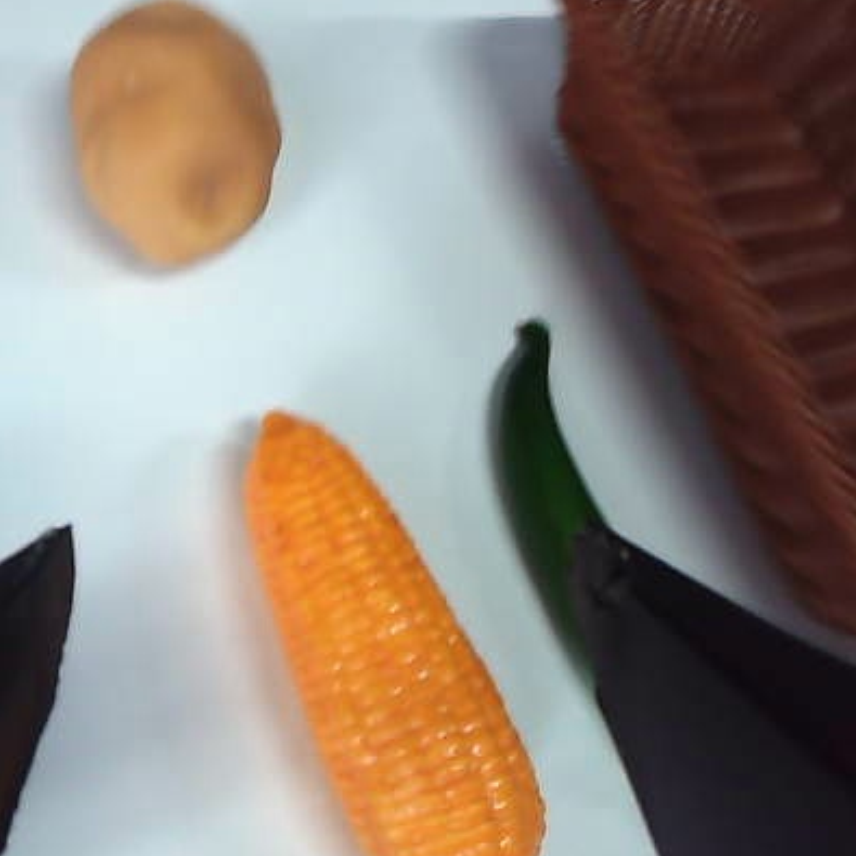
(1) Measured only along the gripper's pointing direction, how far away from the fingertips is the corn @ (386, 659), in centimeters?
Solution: 8.1 cm
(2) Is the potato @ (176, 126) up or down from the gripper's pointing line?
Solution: up
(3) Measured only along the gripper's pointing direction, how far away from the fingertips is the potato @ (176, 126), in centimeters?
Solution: 17.3 cm
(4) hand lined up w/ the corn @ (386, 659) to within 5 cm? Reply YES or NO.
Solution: NO
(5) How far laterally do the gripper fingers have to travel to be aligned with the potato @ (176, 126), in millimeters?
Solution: 42 mm left
